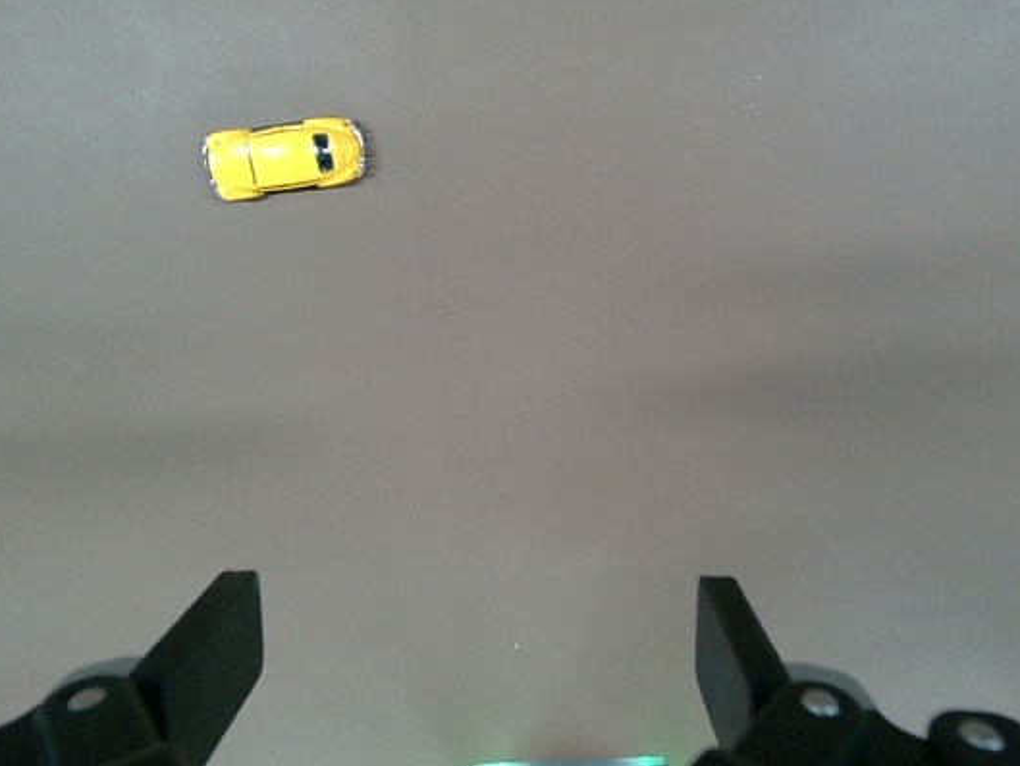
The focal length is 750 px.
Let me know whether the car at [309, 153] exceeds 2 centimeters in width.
Yep.

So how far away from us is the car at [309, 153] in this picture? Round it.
~49 centimeters.

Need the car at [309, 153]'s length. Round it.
~11 centimeters.

